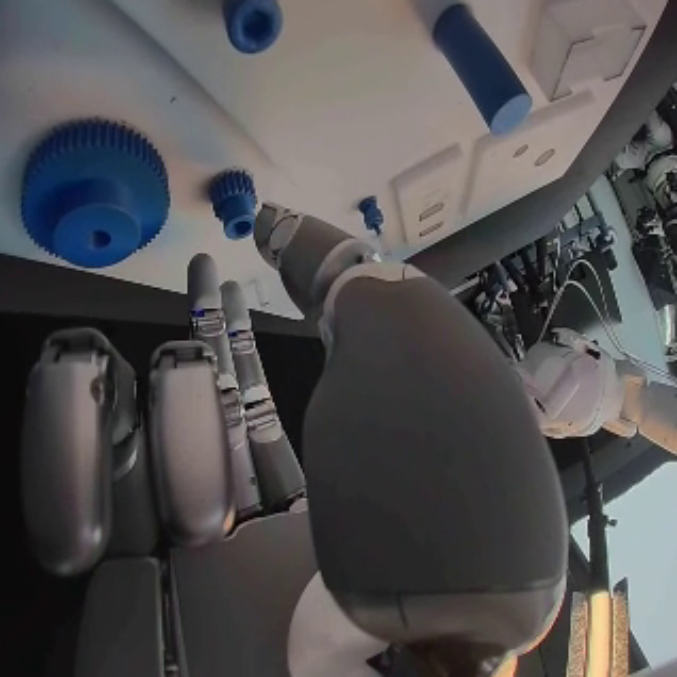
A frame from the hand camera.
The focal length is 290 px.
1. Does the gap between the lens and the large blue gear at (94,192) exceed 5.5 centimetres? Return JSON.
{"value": true}
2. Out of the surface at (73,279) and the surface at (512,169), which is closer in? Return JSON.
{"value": "surface at (73,279)"}
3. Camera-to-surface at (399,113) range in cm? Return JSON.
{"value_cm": 12.8}
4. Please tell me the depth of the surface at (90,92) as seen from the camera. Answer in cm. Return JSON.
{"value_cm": 5.7}
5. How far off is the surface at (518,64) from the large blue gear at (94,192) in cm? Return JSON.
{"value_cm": 20.1}
